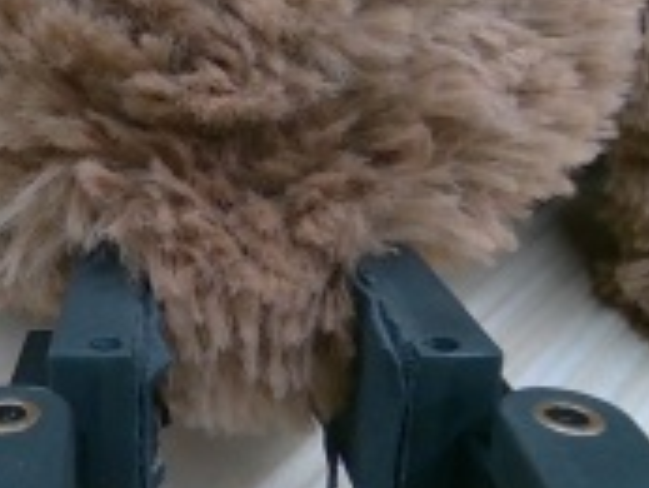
Q: depth from camera for point x=305, y=182
A: 89 millimeters
B: 45 millimeters
A: A
Q: depth from camera for point x=174, y=294
A: 633 millimeters
B: 85 millimeters
C: 166 millimeters
D: 324 millimeters
A: B
Q: depth from camera for point x=575, y=69
A: 46 millimeters
B: 97 millimeters
C: 205 millimeters
D: 431 millimeters
A: B
Q: depth from camera for point x=54, y=474
A: 108 millimeters
B: 61 millimeters
C: 34 millimeters
A: B
Q: depth from camera for point x=572, y=208
A: 123 millimeters
B: 219 millimeters
A: B
Q: depth from camera for point x=358, y=437
A: 173 millimeters
B: 23 millimeters
C: 88 millimeters
D: 45 millimeters
A: C
Q: Guess how far point x=313, y=283 is from the lens.
A: 90 millimeters
B: 58 millimeters
A: A
